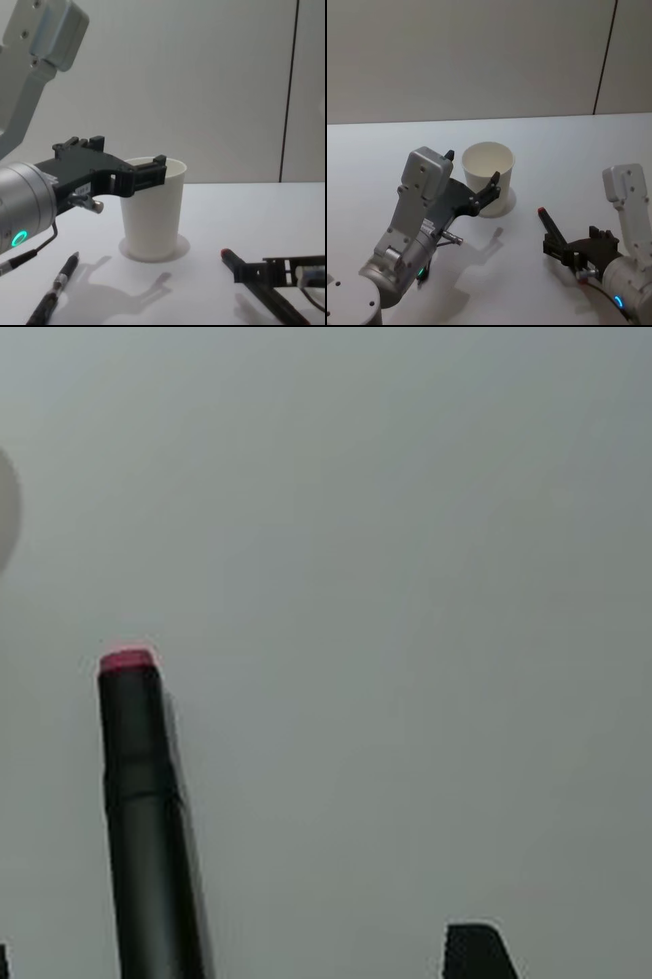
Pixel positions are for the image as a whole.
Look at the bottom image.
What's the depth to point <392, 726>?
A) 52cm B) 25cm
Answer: B
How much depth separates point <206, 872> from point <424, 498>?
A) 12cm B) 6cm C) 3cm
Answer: B
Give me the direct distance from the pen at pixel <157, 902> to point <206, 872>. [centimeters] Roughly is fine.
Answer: 3cm
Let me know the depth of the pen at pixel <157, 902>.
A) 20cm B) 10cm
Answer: A
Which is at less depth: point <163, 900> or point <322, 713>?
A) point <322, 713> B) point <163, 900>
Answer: B
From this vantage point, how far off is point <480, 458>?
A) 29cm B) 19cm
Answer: A
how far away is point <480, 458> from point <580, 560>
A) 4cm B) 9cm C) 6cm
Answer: A
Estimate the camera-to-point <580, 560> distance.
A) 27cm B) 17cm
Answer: A
